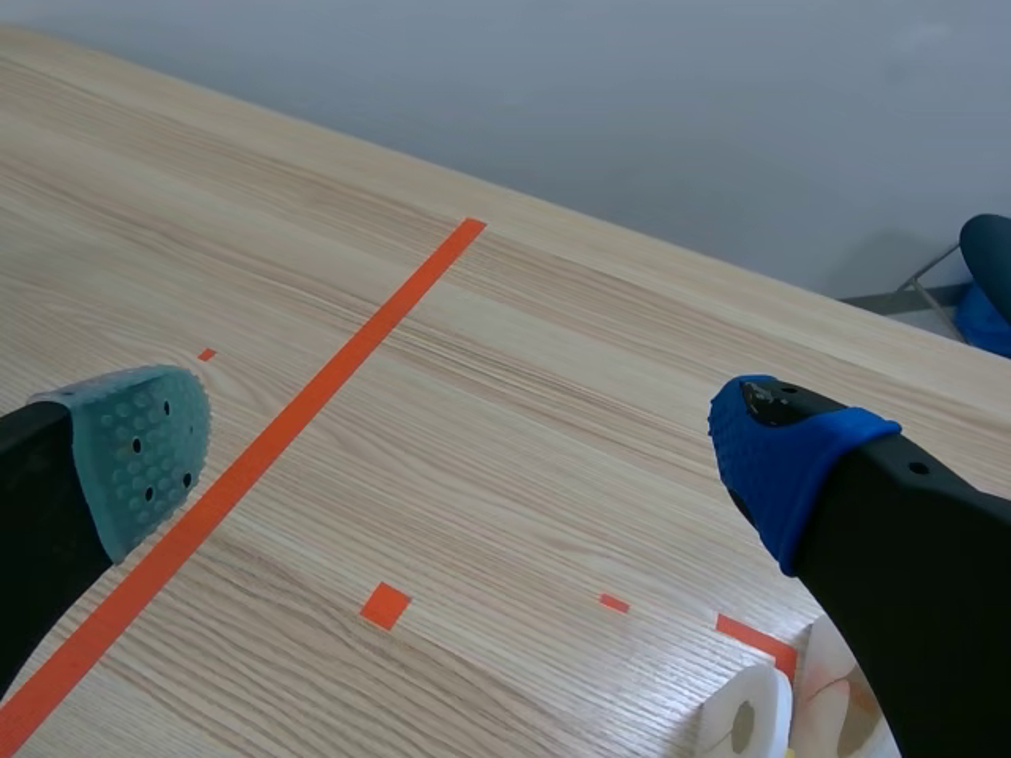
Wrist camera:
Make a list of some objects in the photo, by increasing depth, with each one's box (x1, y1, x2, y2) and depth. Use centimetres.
1. white plastic part: [695, 665, 793, 758]; 24.4 cm
2. white plastic part: [790, 616, 900, 758]; 26.3 cm

